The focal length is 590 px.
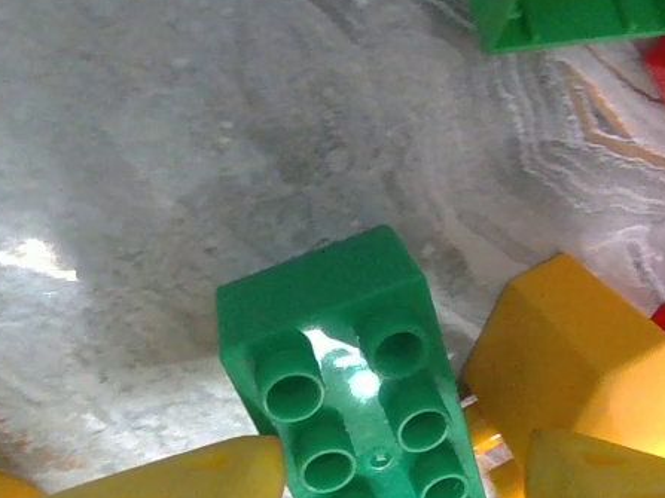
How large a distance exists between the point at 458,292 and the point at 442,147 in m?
0.029

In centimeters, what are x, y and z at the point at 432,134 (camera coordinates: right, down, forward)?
(1.7, -1.9, 9.5)

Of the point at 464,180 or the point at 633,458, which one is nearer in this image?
the point at 633,458

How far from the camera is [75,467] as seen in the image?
10.9 centimetres

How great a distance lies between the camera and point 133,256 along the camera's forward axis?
0.094m

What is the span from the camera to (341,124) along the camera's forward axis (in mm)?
92

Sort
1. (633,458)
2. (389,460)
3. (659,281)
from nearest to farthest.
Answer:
(633,458) < (389,460) < (659,281)

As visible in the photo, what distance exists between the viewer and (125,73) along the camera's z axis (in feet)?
0.272

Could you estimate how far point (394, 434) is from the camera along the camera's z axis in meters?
0.089

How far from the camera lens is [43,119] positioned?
3.29 inches

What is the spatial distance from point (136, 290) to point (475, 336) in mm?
64

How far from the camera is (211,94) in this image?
0.086m

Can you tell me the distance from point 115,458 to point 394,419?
54 millimetres

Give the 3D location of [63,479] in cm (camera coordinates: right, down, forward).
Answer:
(-4.8, 4.1, 11.0)

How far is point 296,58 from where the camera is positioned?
0.283 feet

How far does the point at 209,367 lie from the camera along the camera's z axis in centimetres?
10.6

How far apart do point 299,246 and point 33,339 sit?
4.4cm

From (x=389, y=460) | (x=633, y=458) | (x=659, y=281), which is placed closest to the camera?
(x=633, y=458)

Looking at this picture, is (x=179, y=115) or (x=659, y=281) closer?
(x=179, y=115)

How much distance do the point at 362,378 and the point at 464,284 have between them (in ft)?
0.103

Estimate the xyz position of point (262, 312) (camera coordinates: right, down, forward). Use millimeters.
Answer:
(-10, 9, 89)

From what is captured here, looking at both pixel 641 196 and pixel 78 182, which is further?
pixel 641 196

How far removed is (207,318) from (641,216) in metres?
0.086
